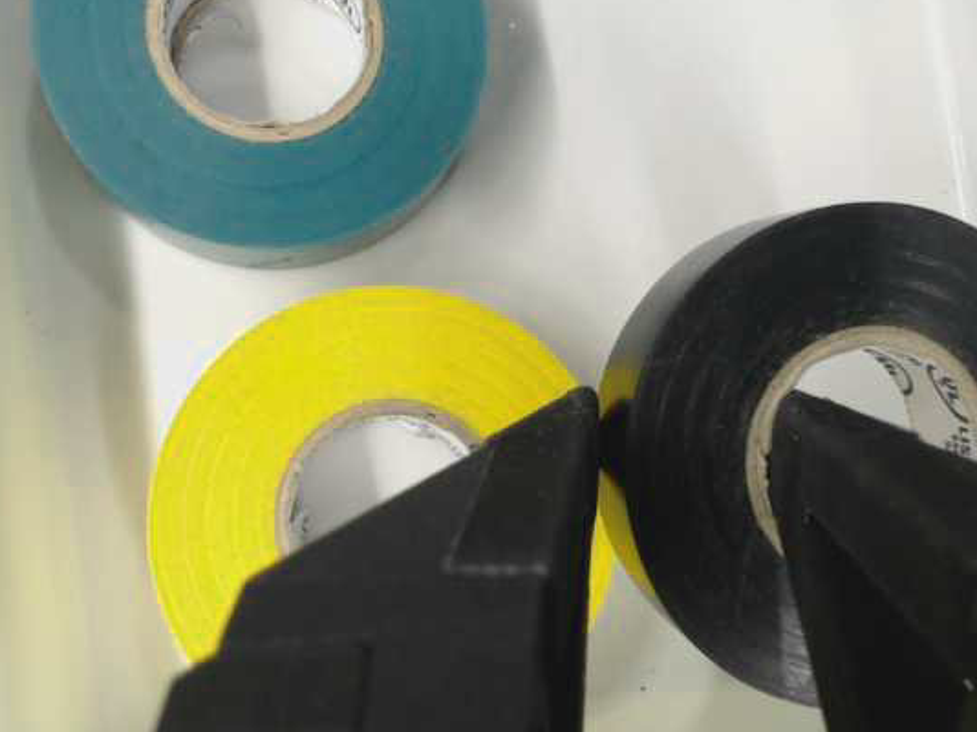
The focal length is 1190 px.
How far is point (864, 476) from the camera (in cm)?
11.3
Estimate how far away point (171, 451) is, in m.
0.183
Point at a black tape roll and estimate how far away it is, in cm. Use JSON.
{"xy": [899, 282], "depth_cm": 15.6}
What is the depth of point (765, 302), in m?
0.154
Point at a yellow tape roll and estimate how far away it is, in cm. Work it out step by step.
Position in the image: (354, 350)
Edges: (148, 552), (483, 307)
Apparent span = √((483 - 148)² + (552 - 307)²) = 415 px
Actual span ≈ 6.5 cm
Distance = focal length · actual span / apparent span = 1190 · 6.5 / 415 = 18.6 cm
